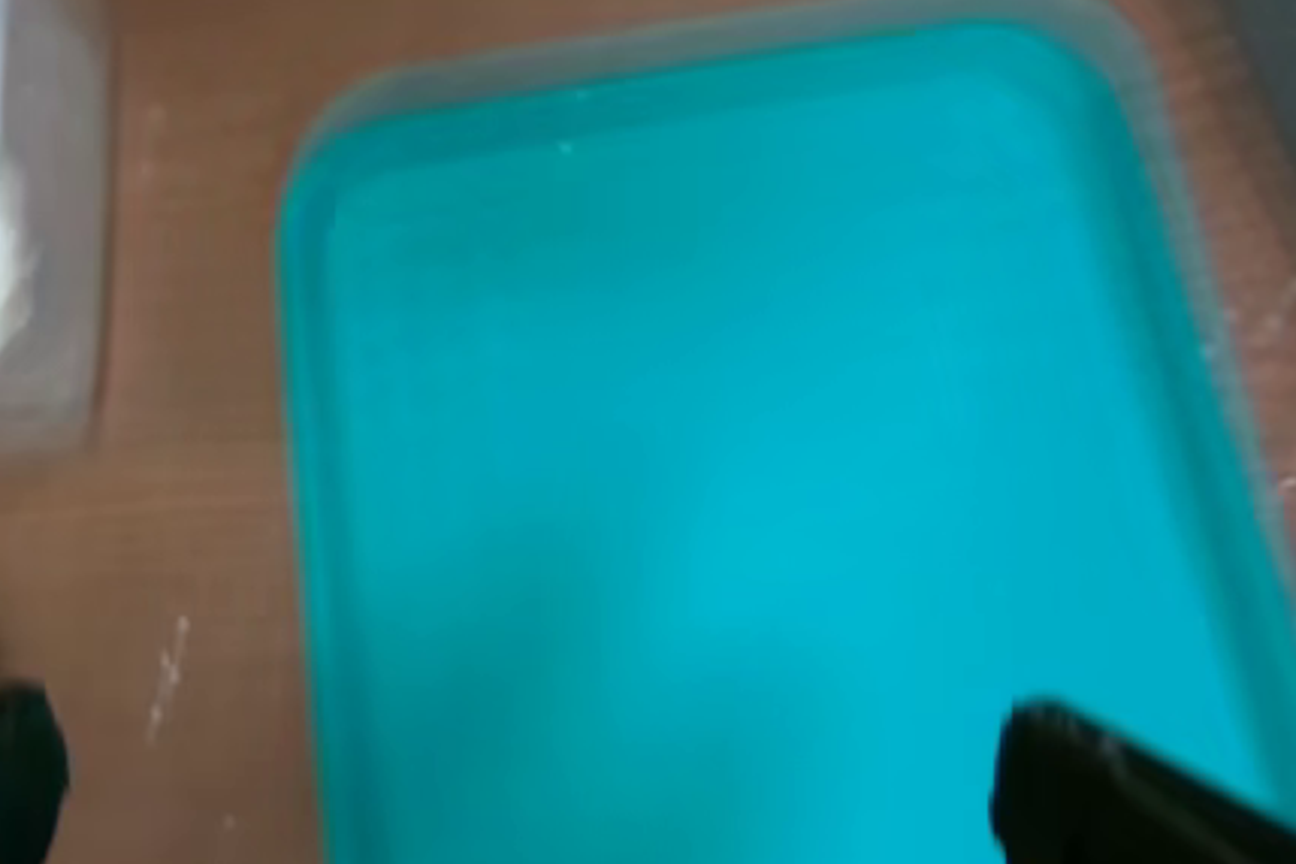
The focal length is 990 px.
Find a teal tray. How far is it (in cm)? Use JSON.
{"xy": [774, 487], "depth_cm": 33.0}
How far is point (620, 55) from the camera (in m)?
0.37
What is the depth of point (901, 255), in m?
0.34
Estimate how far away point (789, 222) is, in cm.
34.9
